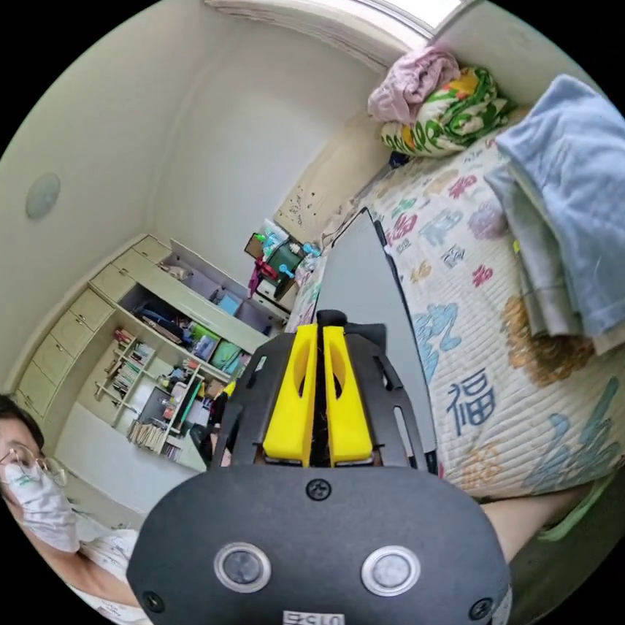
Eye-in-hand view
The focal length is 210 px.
> How far is the spot at (429, 336) from the spot at (220, 275) (cm)?
Somewhere around 399cm.
> How far is the spot at (257, 313) from the spot at (235, 225) (cm)?
Somewhere around 186cm.
> How far is the spot at (485, 213) from the spot at (446, 423) (cm)?
Somewhere around 66cm.
> How far off is the spot at (429, 336) from whoever took this picture (cm)?
Close to 47cm.
